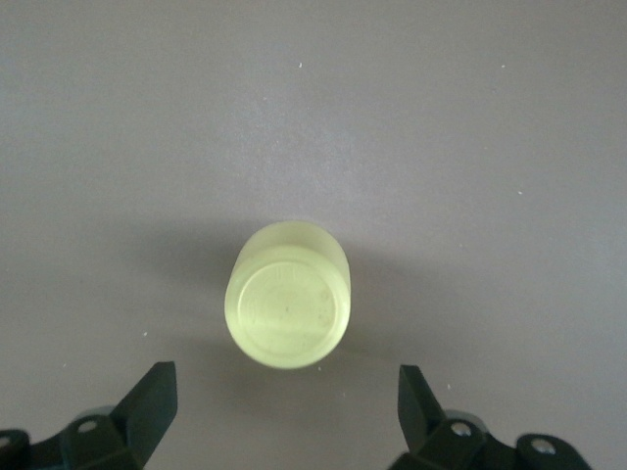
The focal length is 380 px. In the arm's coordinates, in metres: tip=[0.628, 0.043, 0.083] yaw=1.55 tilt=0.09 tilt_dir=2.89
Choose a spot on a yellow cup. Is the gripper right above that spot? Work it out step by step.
Yellow cup: pixel (290, 305)
Going straight down, the gripper lands at: (291, 368)
Offset right in the picture ≈ 0.000 m
Offset up in the picture ≈ 0.029 m
Picture right, in the arm's axes = (cos(yaw), sin(yaw)) = (cos(1.55), sin(1.55)) = (0.021, 1.000)
Picture up, in the arm's axes = (-sin(yaw), cos(yaw)) = (-1.000, 0.021)
Move = offset right · picture right + offset up · picture up = 0.000 · (0.021, 1.000) + 0.029 · (-1.000, 0.021) = (-0.029, 0.001) m
Target = tip + move = (0.628, 0.043) + (-0.029, 0.001) = (0.599, 0.044) m
Distance to move = √((-0.029)² + 0.001²) = 0.029 m
Lined up (within 0.02 m)? 0.029 ≥ 0.02, so no
